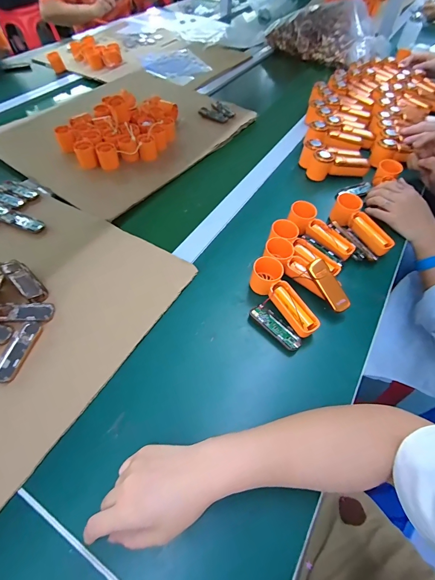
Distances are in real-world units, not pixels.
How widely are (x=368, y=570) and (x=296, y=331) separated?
0.314 m

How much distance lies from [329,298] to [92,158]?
21.44 inches

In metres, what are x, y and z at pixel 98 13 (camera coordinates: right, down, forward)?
(-0.475, -1.101, 1.188)

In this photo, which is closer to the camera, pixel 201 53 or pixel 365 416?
pixel 365 416

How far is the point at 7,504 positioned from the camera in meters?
0.304

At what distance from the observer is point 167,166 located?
0.655 m

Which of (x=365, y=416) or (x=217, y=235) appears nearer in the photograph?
(x=365, y=416)

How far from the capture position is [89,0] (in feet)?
4.048

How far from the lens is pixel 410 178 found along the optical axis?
66.8cm

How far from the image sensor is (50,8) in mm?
1152

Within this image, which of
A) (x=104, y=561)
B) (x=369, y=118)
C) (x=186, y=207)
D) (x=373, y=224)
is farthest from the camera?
(x=369, y=118)

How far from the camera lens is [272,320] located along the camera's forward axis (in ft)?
1.406

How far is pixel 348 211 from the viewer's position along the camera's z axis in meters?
0.529

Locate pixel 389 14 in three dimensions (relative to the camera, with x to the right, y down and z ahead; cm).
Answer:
(63.6, -101.9, 110.1)

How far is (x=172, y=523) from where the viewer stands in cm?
26.3

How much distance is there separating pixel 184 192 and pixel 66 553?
56.9 cm

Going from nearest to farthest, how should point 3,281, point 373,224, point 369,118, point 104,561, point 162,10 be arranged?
1. point 104,561
2. point 3,281
3. point 373,224
4. point 369,118
5. point 162,10

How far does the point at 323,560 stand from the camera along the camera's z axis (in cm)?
41.1

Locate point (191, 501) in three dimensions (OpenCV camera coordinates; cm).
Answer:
(-2.3, 19.0, 26.7)

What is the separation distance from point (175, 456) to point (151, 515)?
47 mm

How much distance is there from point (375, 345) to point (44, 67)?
130.0 cm

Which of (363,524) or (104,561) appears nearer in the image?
(104,561)

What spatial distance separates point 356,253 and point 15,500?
1.833 feet
